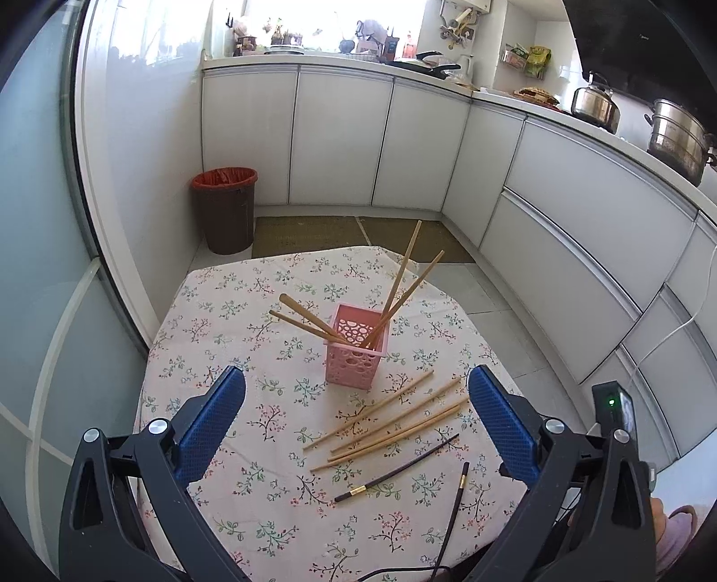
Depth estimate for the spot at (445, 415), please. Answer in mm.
371 millimetres
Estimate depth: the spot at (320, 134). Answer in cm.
103.4 centimetres
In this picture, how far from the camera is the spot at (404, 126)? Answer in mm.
1071 millimetres
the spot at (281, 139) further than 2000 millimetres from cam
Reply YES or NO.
NO
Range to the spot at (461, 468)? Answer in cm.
31.0 centimetres
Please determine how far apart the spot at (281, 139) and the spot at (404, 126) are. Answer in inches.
21.5 inches
